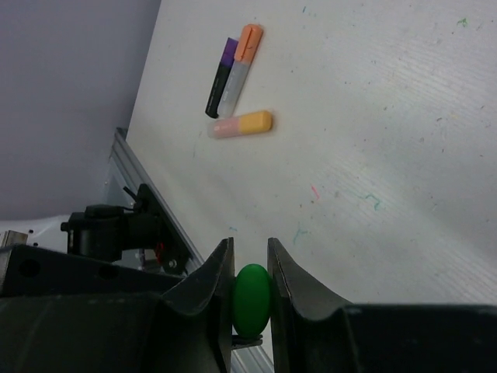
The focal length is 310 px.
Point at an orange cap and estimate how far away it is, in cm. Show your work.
Location: (251, 36)
Edges: (242, 61), (254, 25)
Size in the image = √((254 - 242)² + (61 - 25)²) = 38 px
Real size ≈ 4.3 cm
Depth = focal length · real size / size in the image = 310 · 4.3 / 38 = 35.1 cm
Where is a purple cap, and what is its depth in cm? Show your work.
Location: (228, 54)
Edges: (225, 65), (234, 40)
Size in the image = √((234 - 225)² + (65 - 40)²) = 27 px
Real size ≈ 3.2 cm
Depth = focal length · real size / size in the image = 310 · 3.2 / 27 = 36.7 cm
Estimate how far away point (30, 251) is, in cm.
13.3
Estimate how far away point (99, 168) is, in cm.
73.2
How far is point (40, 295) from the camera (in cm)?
12.9
